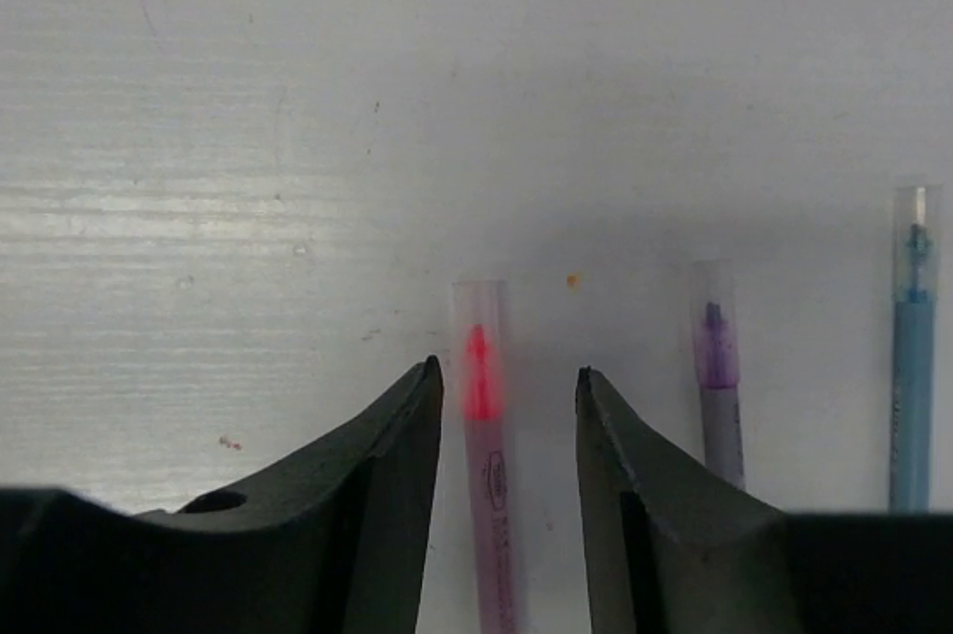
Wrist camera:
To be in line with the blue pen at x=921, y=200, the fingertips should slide 134 mm to the right.
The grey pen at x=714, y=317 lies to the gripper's right.
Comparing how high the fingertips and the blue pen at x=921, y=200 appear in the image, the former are lower.
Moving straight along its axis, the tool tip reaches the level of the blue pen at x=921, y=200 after 89 mm.
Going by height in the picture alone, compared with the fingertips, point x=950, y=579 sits lower.
